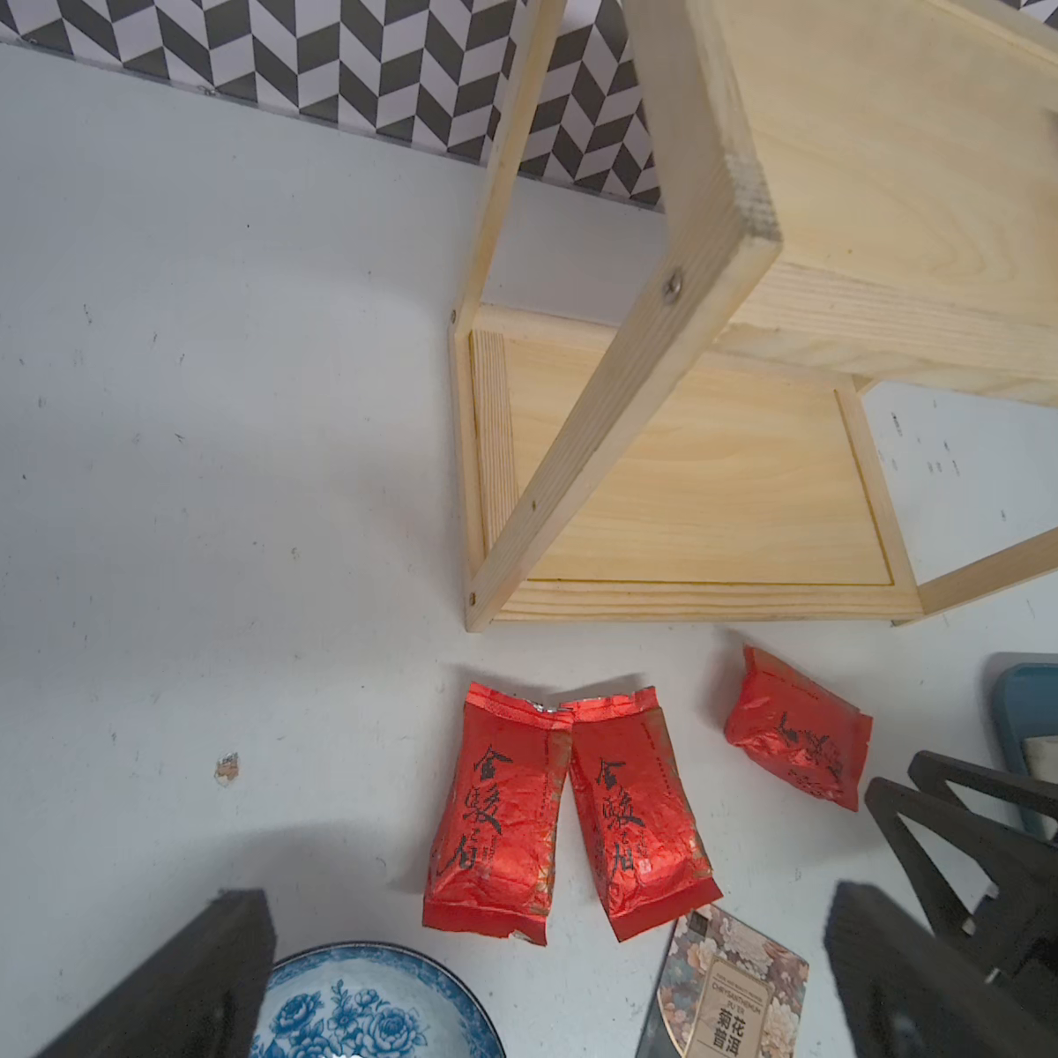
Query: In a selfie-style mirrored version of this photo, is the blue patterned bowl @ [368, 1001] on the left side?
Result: no
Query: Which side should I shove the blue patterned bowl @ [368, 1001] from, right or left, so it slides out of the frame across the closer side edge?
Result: right
